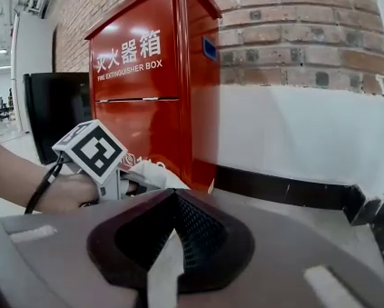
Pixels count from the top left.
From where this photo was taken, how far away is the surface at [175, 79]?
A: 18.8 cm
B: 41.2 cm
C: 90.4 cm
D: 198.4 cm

A

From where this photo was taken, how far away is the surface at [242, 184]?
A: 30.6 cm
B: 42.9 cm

B

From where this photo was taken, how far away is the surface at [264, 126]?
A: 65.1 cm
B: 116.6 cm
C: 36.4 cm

C

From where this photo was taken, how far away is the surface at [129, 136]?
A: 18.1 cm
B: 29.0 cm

B

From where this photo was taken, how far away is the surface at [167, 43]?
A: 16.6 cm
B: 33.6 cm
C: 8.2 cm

A

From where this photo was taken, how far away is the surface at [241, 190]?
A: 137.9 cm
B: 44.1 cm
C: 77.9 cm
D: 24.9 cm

B

